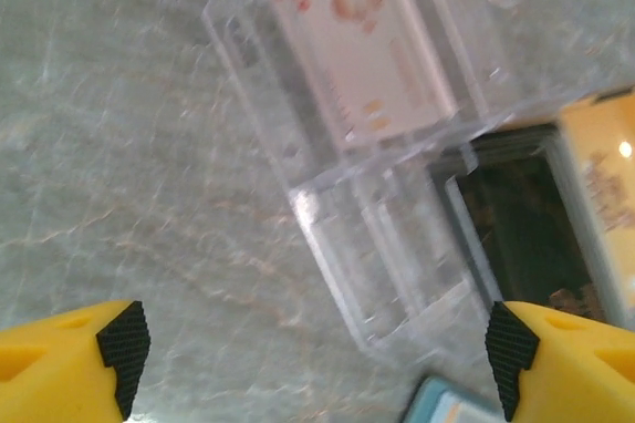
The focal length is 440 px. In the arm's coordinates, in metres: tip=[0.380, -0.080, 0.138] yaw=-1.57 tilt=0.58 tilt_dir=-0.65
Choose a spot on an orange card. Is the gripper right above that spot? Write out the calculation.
Orange card: pixel (615, 193)
Where the gripper would land: (223, 233)
Error right in the image ≈ 0.132 m
Error up in the image ≈ 0.021 m
Image right, in the arm's axes = (cos(yaw), sin(yaw)) = (cos(-1.57), sin(-1.57)) = (0.001, -1.000)
Image up, in the arm's axes = (-sin(yaw), cos(yaw)) = (1.000, 0.001)
Move = error right · image right + error up · image up = 0.132 · (0.001, -1.000) + 0.021 · (1.000, 0.001) = (0.021, -0.132) m
Target = tip + move = (0.380, -0.080) + (0.021, -0.132) = (0.401, -0.212) m
Length of the move = √(0.021² + (-0.132)²) = 0.134 m
Lined up (within 0.02 m)? 0.134 ≥ 0.02, so no
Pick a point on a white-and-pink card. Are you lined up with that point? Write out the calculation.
White-and-pink card: pixel (350, 38)
Where the gripper would land: (223, 233)
Error right in the image ≈ 0.044 m
Error up in the image ≈ 0.084 m
Image right, in the arm's axes = (cos(yaw), sin(yaw)) = (cos(-1.57), sin(-1.57)) = (0.001, -1.000)
Image up, in the arm's axes = (-sin(yaw), cos(yaw)) = (1.000, 0.001)
Move = error right · image right + error up · image up = 0.044 · (0.001, -1.000) + 0.084 · (1.000, 0.001) = (0.084, -0.044) m
Target = tip + move = (0.380, -0.080) + (0.084, -0.044) = (0.464, -0.124) m
Length of the move = √(0.084² + (-0.044)²) = 0.095 m
Lined up (within 0.02 m)? 0.095 ≥ 0.02, so no
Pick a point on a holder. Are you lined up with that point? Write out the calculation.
Holder: pixel (398, 265)
Where the gripper would land: (223, 233)
Error right in the image ≈ 0.097 m
Error up in the image ≈ -0.024 m
Image right, in the arm's axes = (cos(yaw), sin(yaw)) = (cos(-1.57), sin(-1.57)) = (0.001, -1.000)
Image up, in the arm's axes = (-sin(yaw), cos(yaw)) = (1.000, 0.001)
Move = error right · image right + error up · image up = 0.097 · (0.001, -1.000) + (-0.024) · (1.000, 0.001) = (-0.024, -0.097) m
Target = tip + move = (0.380, -0.080) + (-0.024, -0.097) = (0.356, -0.177) m
Length of the move = √((-0.024)² + (-0.097)²) = 0.100 m
Lined up (within 0.02 m)? 0.100 ≥ 0.02, so no
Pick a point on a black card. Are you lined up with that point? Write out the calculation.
Black card: pixel (521, 226)
Where the gripper would land: (223, 233)
Error right in the image ≈ 0.107 m
Error up in the image ≈ 0.008 m
Image right, in the arm's axes = (cos(yaw), sin(yaw)) = (cos(-1.57), sin(-1.57)) = (0.001, -1.000)
Image up, in the arm's axes = (-sin(yaw), cos(yaw)) = (1.000, 0.001)
Move = error right · image right + error up · image up = 0.107 · (0.001, -1.000) + 0.008 · (1.000, 0.001) = (0.008, -0.107) m
Target = tip + move = (0.380, -0.080) + (0.008, -0.107) = (0.388, -0.187) m
Length of the move = √(0.008² + (-0.107)²) = 0.107 m
Lined up (within 0.02 m)? 0.107 ≥ 0.02, so no
